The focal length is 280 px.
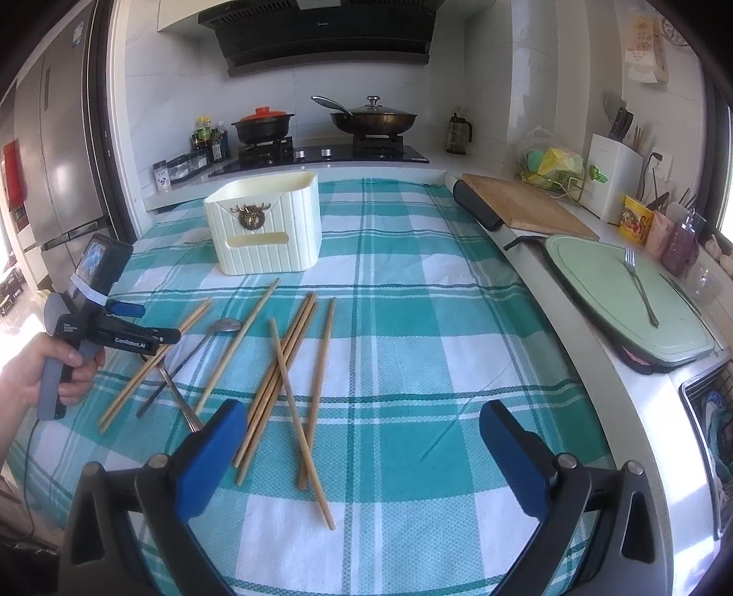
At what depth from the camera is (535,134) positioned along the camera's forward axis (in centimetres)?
64.1

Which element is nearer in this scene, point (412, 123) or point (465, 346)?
point (465, 346)

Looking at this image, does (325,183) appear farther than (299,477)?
Yes

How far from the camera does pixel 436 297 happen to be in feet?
1.176

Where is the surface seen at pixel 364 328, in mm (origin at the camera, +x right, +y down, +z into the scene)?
(3, 13, 319)

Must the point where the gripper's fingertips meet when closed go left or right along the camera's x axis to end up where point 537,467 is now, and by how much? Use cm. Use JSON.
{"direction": "right", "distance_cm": 5.1}

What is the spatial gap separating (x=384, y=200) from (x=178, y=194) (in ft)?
2.250

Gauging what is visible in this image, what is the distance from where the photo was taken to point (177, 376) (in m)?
0.260

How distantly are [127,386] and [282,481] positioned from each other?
21.9 centimetres

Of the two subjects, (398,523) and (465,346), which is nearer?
(398,523)

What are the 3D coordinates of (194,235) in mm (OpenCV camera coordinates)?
(-376, -184, 535)

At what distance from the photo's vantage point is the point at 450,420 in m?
0.230

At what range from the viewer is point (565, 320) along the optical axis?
0.877 feet

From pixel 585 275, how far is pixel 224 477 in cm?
45.6

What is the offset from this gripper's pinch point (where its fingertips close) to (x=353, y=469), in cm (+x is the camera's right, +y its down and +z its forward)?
(-0.8, 8.3, 7.1)

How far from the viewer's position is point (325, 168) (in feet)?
2.362

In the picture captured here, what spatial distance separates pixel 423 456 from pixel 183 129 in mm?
1413

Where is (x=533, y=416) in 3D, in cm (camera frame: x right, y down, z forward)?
(16.6, 9.6, 22.3)

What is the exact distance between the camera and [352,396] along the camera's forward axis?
0.832 ft

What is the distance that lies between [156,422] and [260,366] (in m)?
0.133

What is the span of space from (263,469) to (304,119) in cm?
136.8

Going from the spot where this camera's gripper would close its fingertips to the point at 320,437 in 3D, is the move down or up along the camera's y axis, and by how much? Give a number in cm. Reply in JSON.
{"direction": "down", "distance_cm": 6.5}

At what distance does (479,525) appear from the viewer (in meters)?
0.156

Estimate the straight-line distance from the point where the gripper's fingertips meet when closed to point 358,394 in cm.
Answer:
13.0

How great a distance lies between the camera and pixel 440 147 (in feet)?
3.732

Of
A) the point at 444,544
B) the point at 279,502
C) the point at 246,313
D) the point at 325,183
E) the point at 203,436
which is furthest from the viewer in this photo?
the point at 325,183

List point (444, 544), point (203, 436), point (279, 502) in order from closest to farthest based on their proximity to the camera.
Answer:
point (203, 436), point (444, 544), point (279, 502)
